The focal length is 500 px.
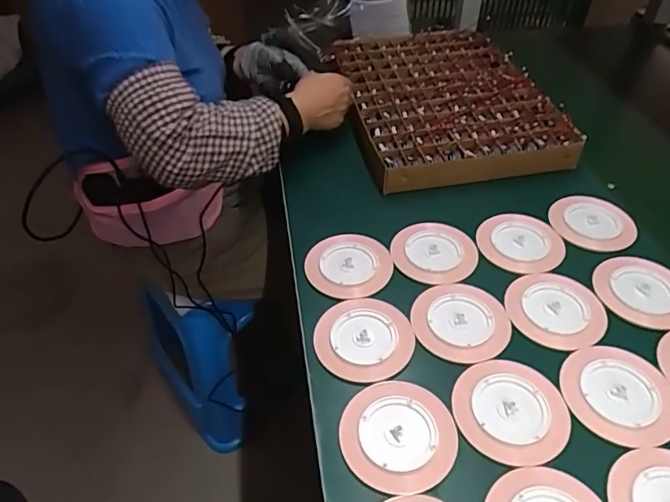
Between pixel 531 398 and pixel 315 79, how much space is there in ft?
1.627

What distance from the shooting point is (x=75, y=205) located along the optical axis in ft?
2.620

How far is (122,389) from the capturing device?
1.453 metres

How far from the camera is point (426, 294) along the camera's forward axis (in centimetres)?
56.1

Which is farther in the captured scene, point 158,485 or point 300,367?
point 158,485

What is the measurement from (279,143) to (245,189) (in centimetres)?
25.2

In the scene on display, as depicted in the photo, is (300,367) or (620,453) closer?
(620,453)

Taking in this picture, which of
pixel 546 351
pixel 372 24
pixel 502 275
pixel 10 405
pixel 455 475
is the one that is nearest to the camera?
pixel 455 475

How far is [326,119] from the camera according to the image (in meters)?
0.743

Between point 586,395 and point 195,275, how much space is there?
0.621 m

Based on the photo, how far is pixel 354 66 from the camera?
928mm

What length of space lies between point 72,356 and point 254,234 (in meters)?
0.973

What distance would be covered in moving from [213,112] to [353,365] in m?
0.344

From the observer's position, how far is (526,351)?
50.5 cm

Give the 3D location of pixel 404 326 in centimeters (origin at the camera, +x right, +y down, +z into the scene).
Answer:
(7.3, 8.0, 52.9)

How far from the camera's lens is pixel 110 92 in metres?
0.597

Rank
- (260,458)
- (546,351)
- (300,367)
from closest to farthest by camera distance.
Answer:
(546,351) → (300,367) → (260,458)

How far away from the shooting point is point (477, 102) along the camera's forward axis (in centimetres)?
79.0

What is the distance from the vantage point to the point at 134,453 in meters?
1.414

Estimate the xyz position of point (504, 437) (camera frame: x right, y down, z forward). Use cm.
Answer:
(14.8, 16.4, 44.1)

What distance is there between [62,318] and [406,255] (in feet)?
4.268

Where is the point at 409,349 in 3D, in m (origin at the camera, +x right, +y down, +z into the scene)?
(0.076, 0.100, 0.511)

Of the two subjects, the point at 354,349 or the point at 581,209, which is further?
the point at 581,209
